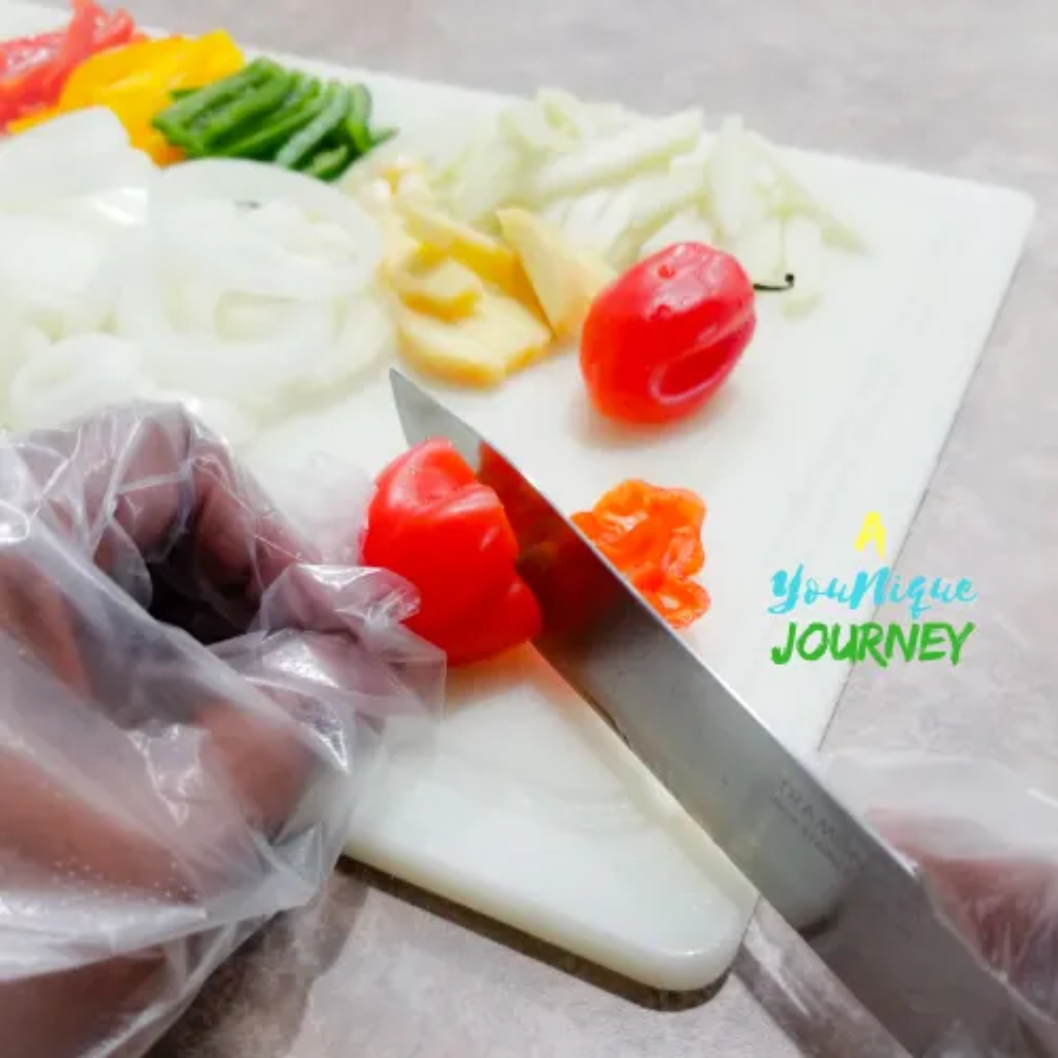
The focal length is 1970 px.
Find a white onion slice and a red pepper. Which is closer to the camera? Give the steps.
White onion slice: at (267, 191), depth ≈ 51.4 cm
Red pepper: at (451, 553), depth ≈ 40.1 cm
Comparison: 40.1 < 51.4
Closer: red pepper
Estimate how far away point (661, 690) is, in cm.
39.3
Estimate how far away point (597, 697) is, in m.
0.408
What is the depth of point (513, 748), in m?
0.410
